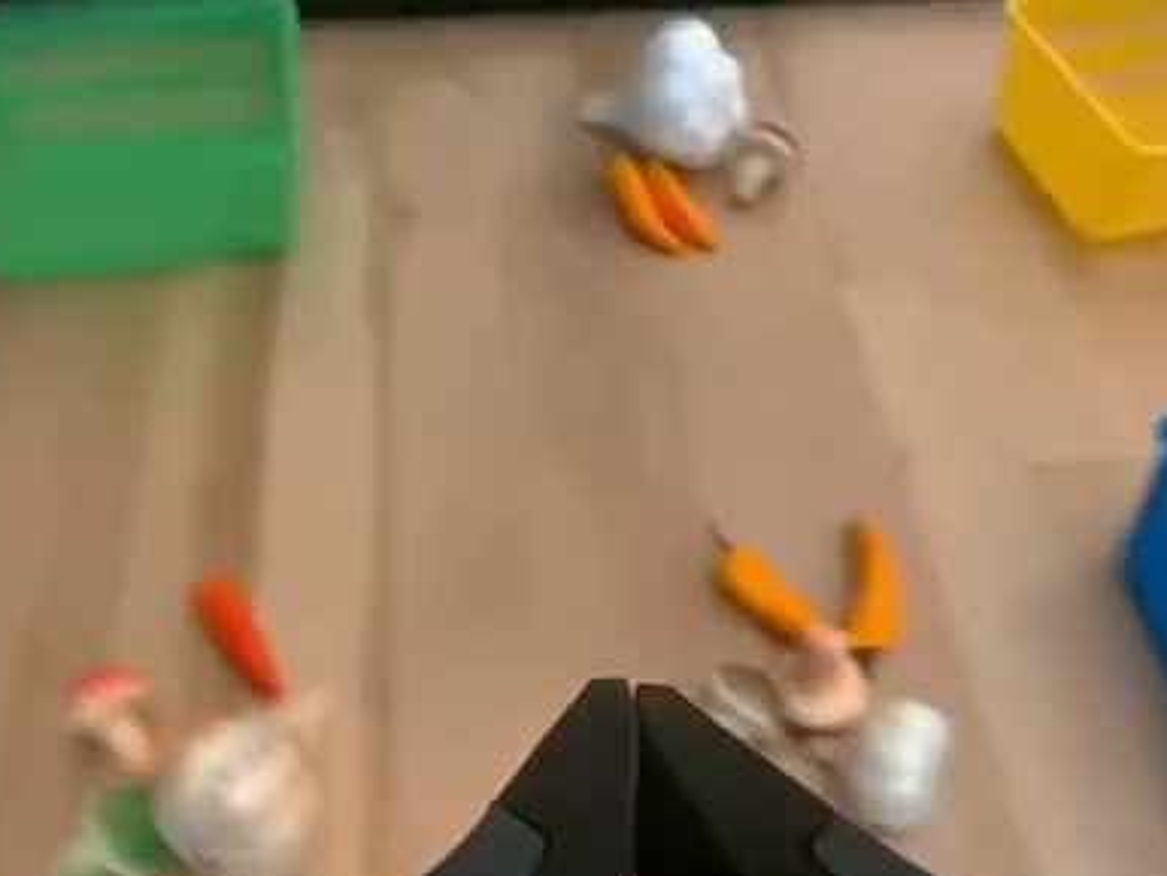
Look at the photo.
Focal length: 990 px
Input: After spinning the image a half circle, would the whitish bulb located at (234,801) lie left or right of centre?
Output: right
Input: If the camera rolled a half turn around its lens axis, which side of the image would the whitish bulb be on, right or left?
Output: right
